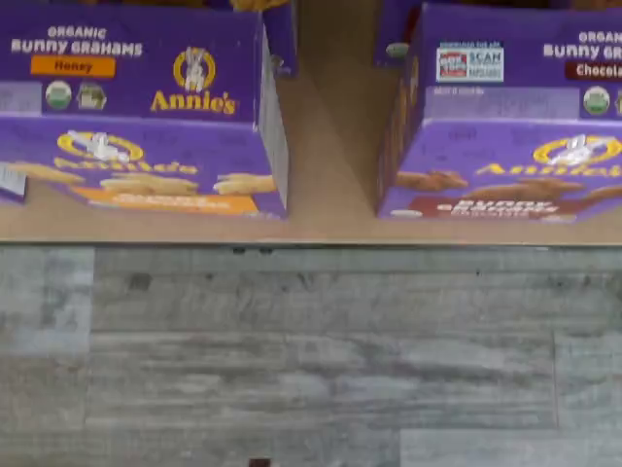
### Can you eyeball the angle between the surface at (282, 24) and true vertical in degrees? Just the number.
2

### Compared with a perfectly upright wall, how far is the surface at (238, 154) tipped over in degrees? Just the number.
2

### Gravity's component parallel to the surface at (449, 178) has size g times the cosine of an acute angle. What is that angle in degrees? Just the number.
2

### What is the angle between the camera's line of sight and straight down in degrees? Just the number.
7

